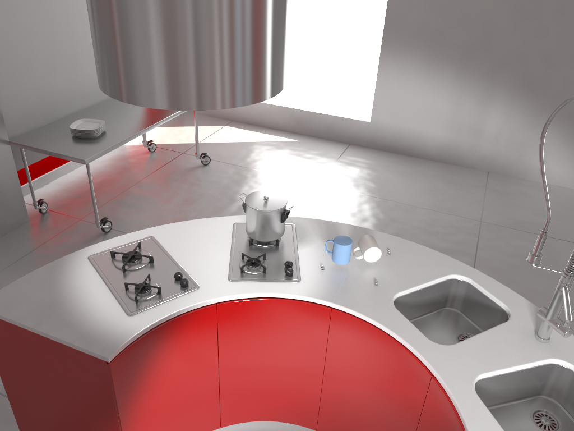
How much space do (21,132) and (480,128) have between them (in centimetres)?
416

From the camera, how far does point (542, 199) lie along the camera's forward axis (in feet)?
15.4

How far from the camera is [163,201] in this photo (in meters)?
4.32

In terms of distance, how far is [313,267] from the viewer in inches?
84.2

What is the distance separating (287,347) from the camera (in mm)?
2124

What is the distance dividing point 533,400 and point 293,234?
118cm

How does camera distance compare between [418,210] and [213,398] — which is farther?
[418,210]

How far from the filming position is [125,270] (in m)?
2.05

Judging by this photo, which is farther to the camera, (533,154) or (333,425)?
(533,154)

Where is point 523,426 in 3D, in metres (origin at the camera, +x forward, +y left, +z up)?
(1.72, -0.82, -0.73)

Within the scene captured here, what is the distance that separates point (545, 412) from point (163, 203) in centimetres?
331

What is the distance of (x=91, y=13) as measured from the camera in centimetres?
149

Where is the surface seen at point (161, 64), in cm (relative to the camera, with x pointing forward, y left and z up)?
(143, 36, 43)

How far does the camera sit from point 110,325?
179cm

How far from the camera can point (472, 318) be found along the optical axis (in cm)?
216

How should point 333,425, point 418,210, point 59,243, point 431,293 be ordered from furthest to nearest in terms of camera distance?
point 418,210 > point 59,243 > point 333,425 > point 431,293

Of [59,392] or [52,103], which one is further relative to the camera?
[52,103]

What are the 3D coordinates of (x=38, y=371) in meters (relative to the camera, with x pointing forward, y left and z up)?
(1.89, 0.94, -0.59)

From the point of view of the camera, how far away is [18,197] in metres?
3.80

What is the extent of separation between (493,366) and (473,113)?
3792 mm

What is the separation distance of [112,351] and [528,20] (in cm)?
446

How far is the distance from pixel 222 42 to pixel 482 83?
4051 mm

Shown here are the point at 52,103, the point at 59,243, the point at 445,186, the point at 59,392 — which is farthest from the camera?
the point at 445,186
